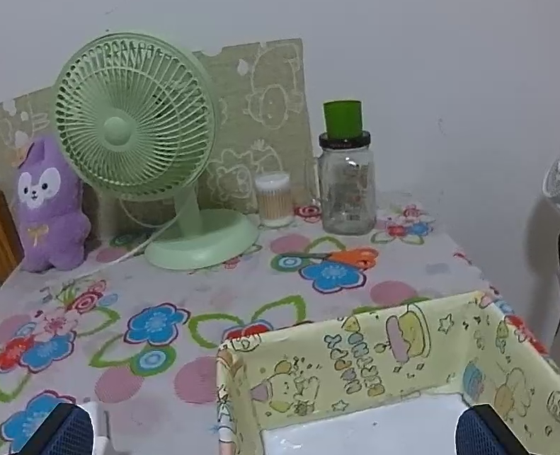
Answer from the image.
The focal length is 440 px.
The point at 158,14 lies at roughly 0.61 metres from the camera.
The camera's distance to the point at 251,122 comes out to 0.69 metres.
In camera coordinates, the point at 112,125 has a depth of 0.46 metres.
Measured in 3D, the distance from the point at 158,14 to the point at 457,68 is 0.49 metres.
